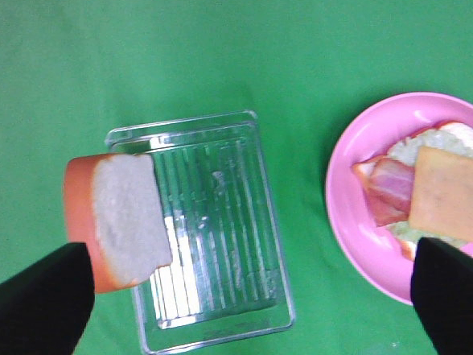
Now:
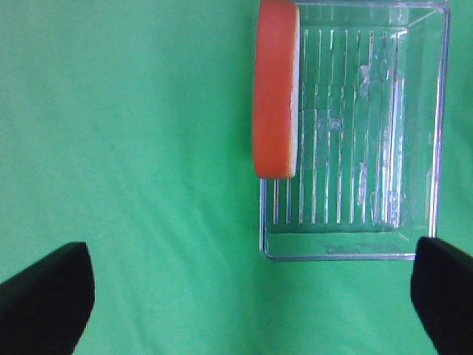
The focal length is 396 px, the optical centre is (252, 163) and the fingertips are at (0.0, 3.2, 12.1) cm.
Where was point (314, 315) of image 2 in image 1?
out of view
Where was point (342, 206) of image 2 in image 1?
[224, 292]
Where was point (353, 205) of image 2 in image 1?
[233, 290]
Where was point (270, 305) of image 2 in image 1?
out of view
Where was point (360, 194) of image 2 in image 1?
[237, 278]
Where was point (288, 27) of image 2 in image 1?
[87, 179]
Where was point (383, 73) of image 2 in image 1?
[234, 174]
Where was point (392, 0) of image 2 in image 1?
[214, 125]
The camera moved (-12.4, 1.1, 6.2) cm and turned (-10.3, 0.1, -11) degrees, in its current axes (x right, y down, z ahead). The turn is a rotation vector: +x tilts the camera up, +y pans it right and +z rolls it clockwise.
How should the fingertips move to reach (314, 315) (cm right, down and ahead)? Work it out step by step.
Same point in image 1: out of view, so can't triangulate
Depth ~ 35.3 cm
Right of the camera ~ 5.5 cm
Down from the camera ~ 13.4 cm
Offset = (right, down, depth) - fingertips = (5.5, 13.4, 35.3) - (0.0, 3.2, 12.1) = (5.5, 10.2, 23.2) cm
Between the fingers? no
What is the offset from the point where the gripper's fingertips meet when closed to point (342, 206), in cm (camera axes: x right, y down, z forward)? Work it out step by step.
Same point in image 1: (224, 292)
Lens distortion: small
Without the rotation = (224, 292) rotated by (10.3, -0.1, 11) degrees = (208, 210)
Parallax in x = 208 - 342 = -134 px
Pixels from centre = 208 - 252 = -44 px
Depth = (focal length * move right - pixels from centre * move ahead) / parallax = (396 * (-12.4) - (-44) * 6.2) / (-134) = (-4910.4 - (-272.8)) / (-134) = -4637.6 / (-134) = 34.6 cm
Right of the camera = (x - centre x) * depth / focal length = (342 - 252) * 34.6 / 396 = 7.9 cm
Down from the camera = (y - centre y) * depth / focal length = (206 - 163) * 34.6 / 396 = 3.8 cm
Offset = (right, down, depth) - fingertips = (7.9, 3.8, 34.6) - (0.0, 3.2, 12.1) = (7.9, 0.6, 22.5) cm
Between the fingers? no
